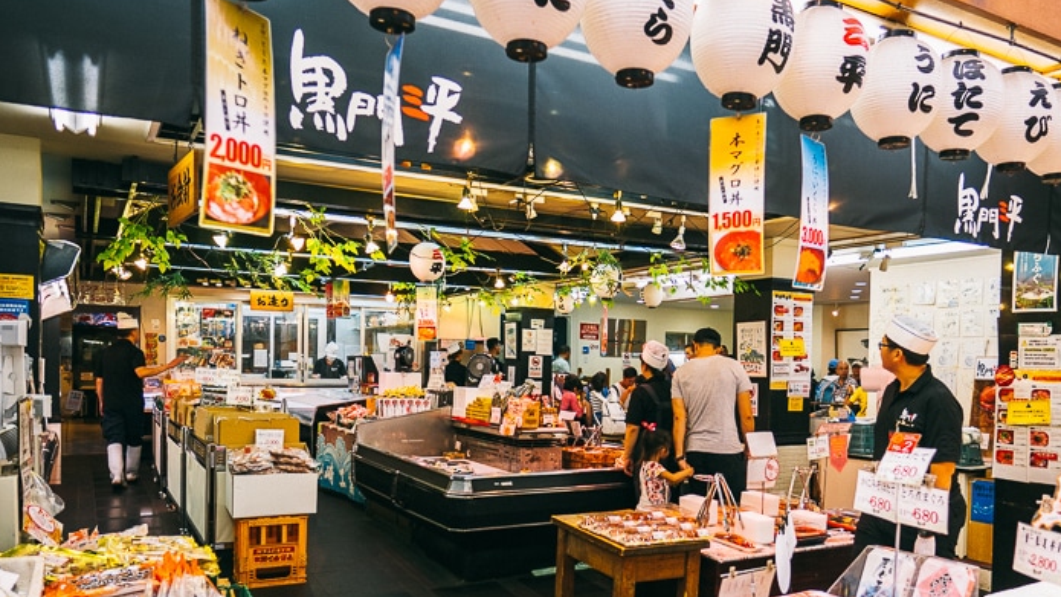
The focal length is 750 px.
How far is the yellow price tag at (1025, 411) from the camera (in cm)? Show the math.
Edges: (1006, 413), (1051, 412)
True size ≈ 37.1 cm
Apparent size = √((1051 - 1006)² + (413 - 412)²) = 45 px
Depth = focal length × true size / apparent size = 750 × 37.1 / 45 = 618.3 cm
